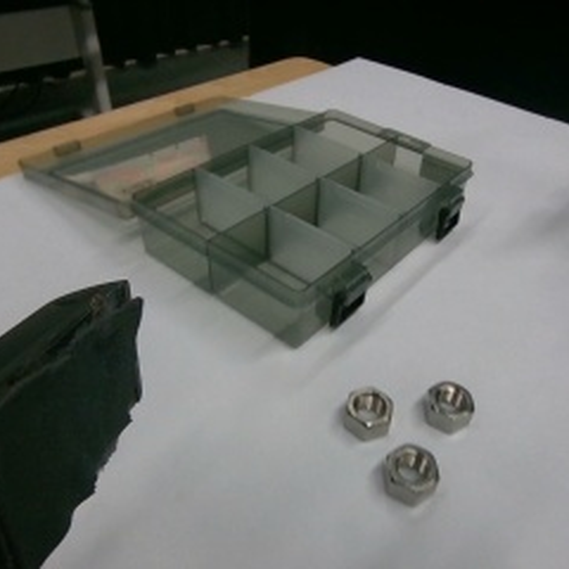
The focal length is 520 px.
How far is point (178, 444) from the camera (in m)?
0.224
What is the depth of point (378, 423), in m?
0.229
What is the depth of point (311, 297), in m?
0.253
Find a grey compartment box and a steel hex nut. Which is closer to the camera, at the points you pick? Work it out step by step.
Grey compartment box: pixel (290, 219), depth ≈ 29.5 cm
Steel hex nut: pixel (411, 477), depth ≈ 21.7 cm
Depths: 21.7 < 29.5
Closer to the camera: steel hex nut
